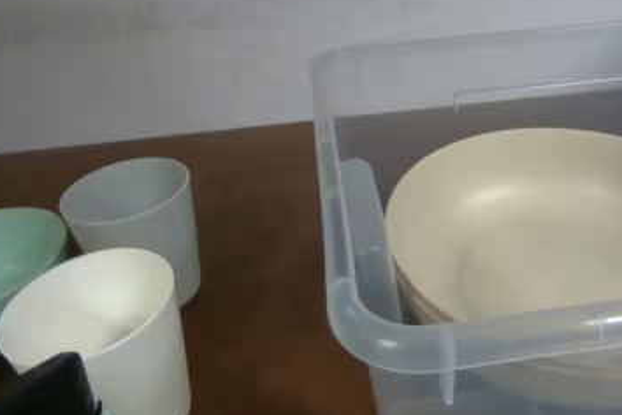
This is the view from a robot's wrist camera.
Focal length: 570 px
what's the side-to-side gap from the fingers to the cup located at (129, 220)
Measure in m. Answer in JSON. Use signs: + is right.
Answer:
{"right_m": -0.136}
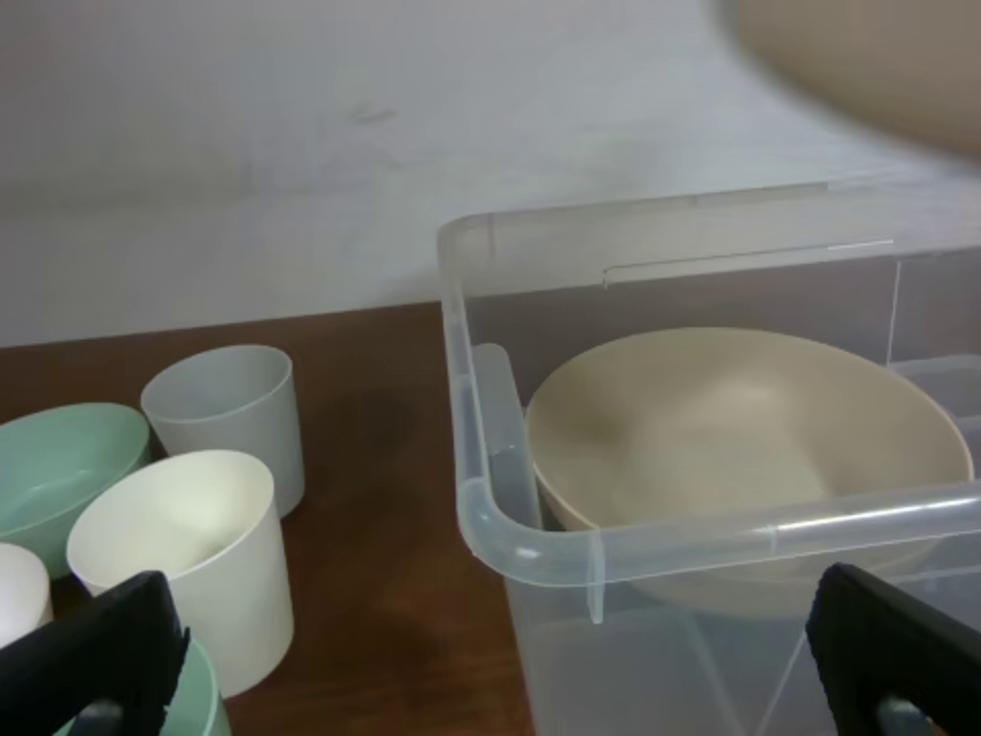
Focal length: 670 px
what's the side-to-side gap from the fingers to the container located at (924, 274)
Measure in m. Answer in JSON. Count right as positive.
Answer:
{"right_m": 0.272}
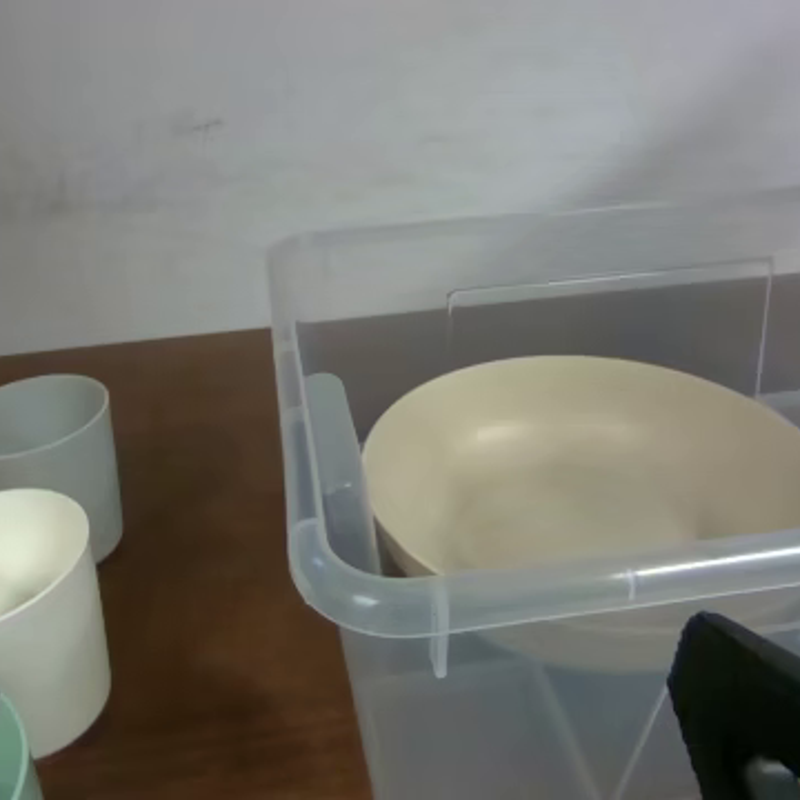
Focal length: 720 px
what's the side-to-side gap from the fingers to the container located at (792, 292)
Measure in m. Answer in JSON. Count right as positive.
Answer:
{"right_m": 0.268}
